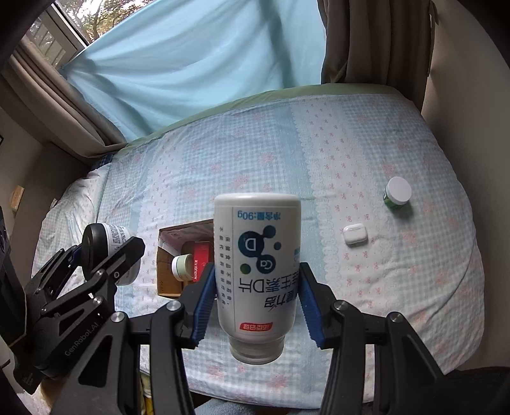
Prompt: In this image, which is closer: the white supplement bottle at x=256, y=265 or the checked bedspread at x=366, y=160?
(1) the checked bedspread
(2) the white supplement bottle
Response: 2

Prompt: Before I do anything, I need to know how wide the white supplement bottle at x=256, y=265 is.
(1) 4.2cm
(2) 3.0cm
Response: 1

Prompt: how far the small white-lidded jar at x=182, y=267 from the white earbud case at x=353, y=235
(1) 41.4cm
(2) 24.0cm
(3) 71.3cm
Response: 1

